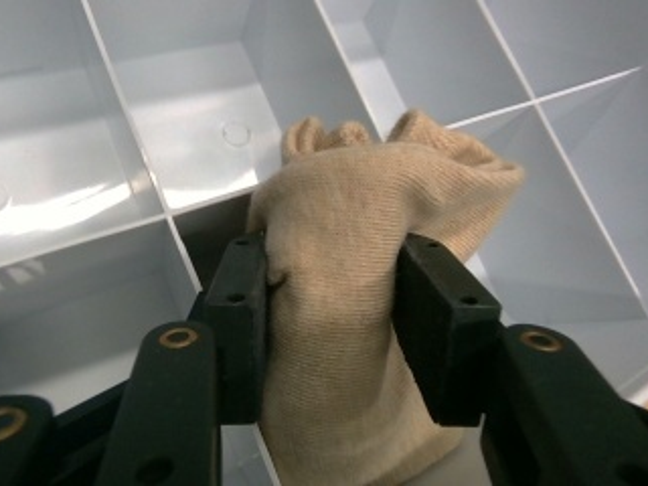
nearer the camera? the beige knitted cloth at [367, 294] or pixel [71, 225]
the beige knitted cloth at [367, 294]
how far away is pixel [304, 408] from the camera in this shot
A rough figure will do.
9 cm
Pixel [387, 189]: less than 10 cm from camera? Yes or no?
yes
